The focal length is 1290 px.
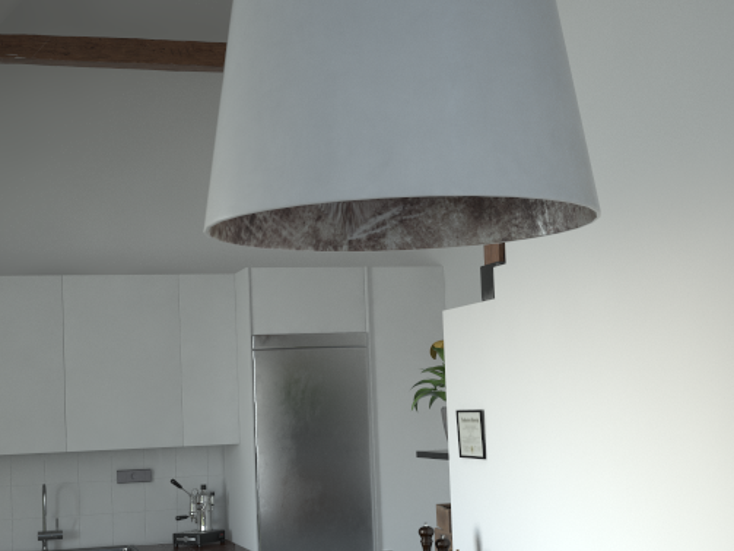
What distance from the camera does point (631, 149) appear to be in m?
3.69

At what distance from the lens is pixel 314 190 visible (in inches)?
78.2

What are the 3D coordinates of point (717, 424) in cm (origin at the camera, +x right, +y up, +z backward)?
(88, -38, -327)

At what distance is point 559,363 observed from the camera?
414cm

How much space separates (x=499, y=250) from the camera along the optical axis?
469 centimetres

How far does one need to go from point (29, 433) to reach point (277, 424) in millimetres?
1255

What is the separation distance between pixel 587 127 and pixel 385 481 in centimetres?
323

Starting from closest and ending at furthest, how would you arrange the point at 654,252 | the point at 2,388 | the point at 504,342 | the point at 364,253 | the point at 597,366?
the point at 654,252 → the point at 597,366 → the point at 504,342 → the point at 2,388 → the point at 364,253

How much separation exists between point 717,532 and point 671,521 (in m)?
0.22

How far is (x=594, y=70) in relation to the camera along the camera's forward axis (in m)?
3.90

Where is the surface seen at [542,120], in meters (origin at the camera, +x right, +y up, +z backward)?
(0.28, 0.25, -2.07)

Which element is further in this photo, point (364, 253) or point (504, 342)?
point (364, 253)

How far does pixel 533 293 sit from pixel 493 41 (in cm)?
234

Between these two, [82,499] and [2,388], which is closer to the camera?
[2,388]

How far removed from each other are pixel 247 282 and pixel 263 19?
453cm

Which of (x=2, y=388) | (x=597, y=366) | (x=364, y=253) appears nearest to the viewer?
(x=597, y=366)

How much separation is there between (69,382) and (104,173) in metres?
1.28

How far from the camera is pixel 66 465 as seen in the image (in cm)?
699

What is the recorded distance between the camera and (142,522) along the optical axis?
7.08 m

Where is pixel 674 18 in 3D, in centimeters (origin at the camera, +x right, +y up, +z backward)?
(81, 68, -346)

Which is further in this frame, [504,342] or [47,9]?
[47,9]

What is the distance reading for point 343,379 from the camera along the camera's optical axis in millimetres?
6696

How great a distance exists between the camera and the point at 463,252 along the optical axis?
263 inches
